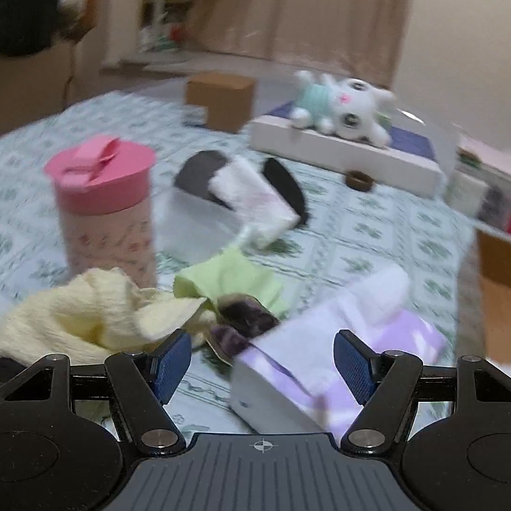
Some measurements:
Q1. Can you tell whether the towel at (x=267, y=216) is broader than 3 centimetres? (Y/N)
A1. Y

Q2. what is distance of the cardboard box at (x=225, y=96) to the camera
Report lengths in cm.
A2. Looks like 67.2 centimetres.

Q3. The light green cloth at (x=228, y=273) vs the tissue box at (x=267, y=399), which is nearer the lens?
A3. The tissue box is closer to the camera.

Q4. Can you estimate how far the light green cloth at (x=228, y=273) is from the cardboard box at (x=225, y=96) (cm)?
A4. Estimated: 49.1 centimetres.

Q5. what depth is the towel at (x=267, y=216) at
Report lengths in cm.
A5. Somewhere near 38.9 centimetres.

